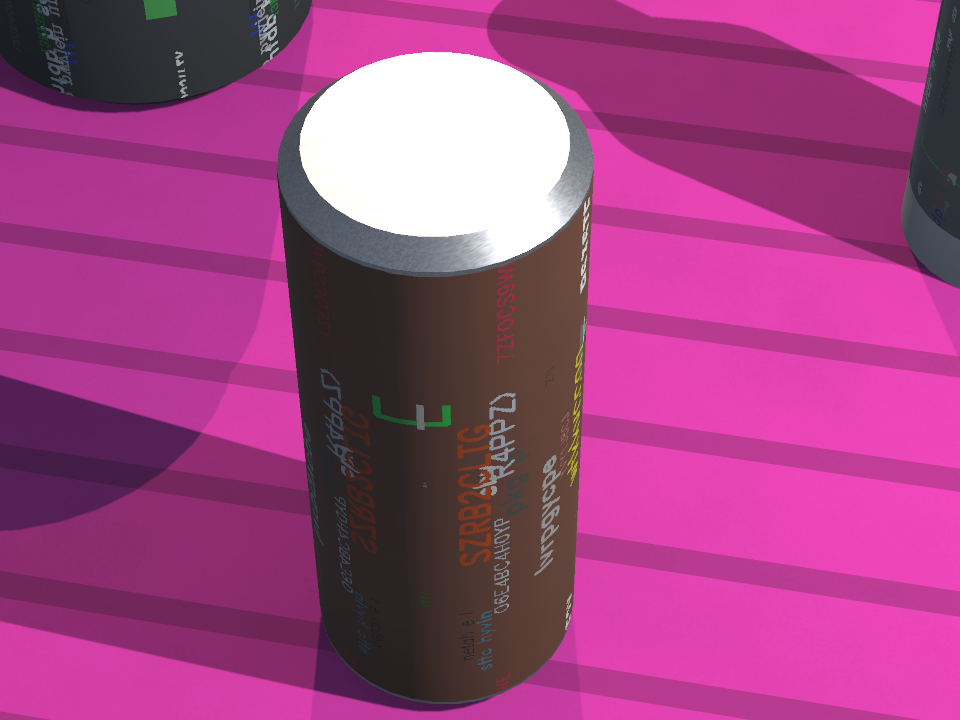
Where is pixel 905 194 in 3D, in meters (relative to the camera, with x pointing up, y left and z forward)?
(0.040, -0.104, 0.540)

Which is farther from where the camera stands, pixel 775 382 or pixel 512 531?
pixel 775 382

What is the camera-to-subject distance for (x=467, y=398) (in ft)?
1.24

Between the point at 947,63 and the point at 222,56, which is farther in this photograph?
the point at 222,56

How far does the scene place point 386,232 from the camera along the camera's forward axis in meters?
0.35

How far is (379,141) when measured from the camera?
369 millimetres

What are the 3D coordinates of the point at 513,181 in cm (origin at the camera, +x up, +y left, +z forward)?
(2.9, -0.5, 36.2)

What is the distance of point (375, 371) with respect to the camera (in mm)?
375

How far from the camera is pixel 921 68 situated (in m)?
0.58

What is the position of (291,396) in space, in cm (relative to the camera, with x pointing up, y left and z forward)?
(-0.8, 4.3, 50.8)

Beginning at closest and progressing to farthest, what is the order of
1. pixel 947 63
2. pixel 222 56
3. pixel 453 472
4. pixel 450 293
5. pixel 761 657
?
pixel 450 293, pixel 453 472, pixel 761 657, pixel 947 63, pixel 222 56

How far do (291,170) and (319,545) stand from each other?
0.315 ft

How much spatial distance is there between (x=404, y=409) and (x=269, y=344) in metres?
0.14

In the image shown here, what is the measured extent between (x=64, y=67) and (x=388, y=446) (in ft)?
0.70

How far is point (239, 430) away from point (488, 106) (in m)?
0.15

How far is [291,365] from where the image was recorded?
0.52 metres

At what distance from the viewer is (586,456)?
0.50 metres

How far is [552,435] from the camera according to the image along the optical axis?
1.311 ft

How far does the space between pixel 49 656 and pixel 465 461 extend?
12.0cm

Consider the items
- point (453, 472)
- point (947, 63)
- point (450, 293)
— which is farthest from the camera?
point (947, 63)

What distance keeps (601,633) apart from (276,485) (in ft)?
0.27

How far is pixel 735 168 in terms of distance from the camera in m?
0.56
